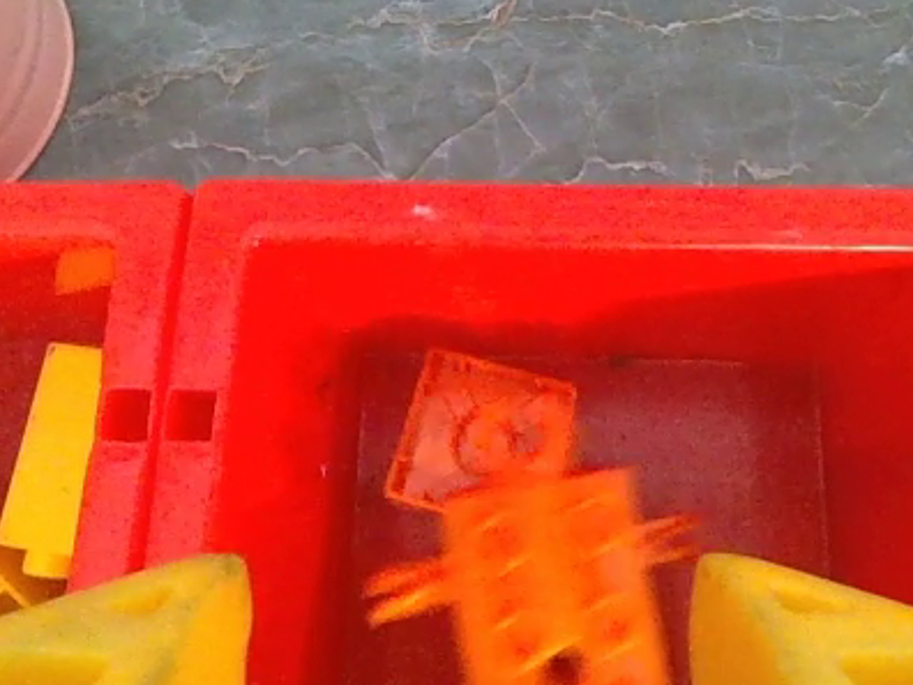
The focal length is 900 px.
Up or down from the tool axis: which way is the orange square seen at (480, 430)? down
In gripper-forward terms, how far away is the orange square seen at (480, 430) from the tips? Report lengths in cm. 7.5
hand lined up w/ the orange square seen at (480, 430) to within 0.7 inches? no
